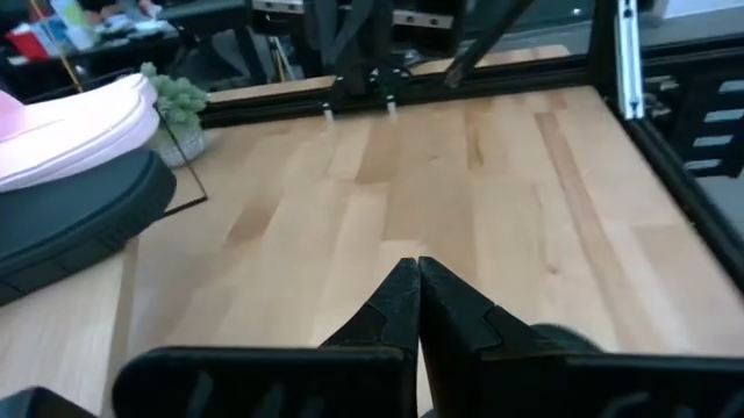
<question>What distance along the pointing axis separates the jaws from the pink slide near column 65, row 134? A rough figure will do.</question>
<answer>19 centimetres</answer>
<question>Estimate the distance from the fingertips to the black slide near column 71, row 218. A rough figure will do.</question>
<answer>20 centimetres</answer>
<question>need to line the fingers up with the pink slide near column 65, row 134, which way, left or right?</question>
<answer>left</answer>
